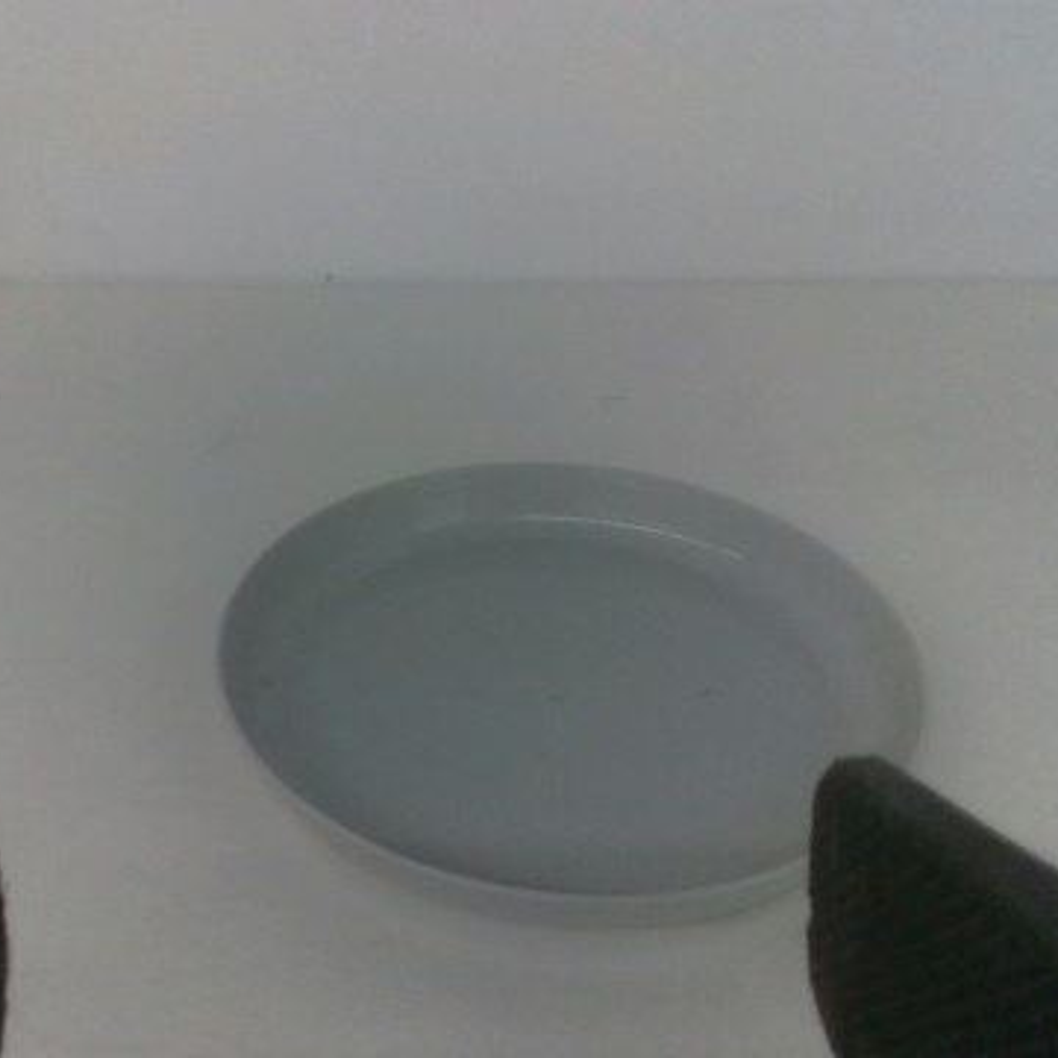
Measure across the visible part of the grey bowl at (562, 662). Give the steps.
True size ≈ 18.7 cm
Edge pixels: (220, 642), (912, 741)
Size in the image = √((912 - 220)² + (741 - 642)²) = 699 px
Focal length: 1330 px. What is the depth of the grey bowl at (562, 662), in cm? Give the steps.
Distance = focal length · true size / size in the image = 1330 · 18.7 / 699 = 35.6 cm
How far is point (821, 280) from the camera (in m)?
0.63
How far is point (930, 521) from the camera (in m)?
0.45
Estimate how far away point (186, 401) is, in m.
0.54
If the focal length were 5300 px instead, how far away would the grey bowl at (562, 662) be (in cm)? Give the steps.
Distance = focal length · true size / size in the image = 5300 · 18.7 / 699 = 141.8 cm
